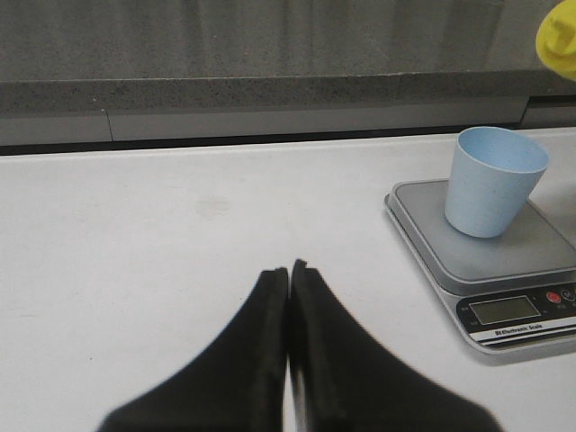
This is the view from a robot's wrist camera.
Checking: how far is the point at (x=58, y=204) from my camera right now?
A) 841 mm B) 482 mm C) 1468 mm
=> B
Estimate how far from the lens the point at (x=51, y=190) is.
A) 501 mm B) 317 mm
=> A
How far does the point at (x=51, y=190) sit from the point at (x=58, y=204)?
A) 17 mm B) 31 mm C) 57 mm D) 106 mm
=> B
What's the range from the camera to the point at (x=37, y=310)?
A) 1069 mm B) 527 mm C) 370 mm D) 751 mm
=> C
